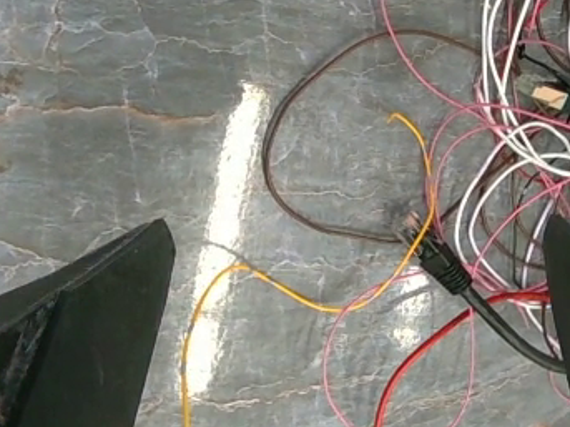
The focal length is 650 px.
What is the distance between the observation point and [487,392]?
0.338 metres

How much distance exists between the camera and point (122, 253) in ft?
0.411

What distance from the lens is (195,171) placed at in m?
0.252

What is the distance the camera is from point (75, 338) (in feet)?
0.350

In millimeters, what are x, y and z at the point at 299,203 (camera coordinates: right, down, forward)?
(7, -4, 270)

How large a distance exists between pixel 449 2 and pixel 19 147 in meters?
0.176

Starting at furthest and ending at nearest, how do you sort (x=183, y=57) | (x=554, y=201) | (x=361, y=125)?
(x=554, y=201) → (x=361, y=125) → (x=183, y=57)

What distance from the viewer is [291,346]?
289mm

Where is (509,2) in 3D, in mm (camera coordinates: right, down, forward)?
(98, -93, 270)

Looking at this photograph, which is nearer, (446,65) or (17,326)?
(17,326)

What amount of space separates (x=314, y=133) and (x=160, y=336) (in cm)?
10.0

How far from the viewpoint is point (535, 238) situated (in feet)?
1.033

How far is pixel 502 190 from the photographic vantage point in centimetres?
30.0

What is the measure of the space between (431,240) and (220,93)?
0.115 metres

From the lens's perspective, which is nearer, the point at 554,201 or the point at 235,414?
the point at 235,414

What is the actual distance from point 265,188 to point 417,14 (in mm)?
96

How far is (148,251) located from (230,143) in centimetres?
12.0

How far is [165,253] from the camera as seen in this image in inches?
5.95

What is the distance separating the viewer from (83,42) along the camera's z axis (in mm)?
226

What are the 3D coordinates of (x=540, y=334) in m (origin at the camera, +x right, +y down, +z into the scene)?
(0.135, 0.064, 0.337)

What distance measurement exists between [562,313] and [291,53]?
0.512 ft

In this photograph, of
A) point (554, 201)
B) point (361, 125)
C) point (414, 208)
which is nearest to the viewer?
point (361, 125)

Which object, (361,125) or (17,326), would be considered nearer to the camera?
(17,326)
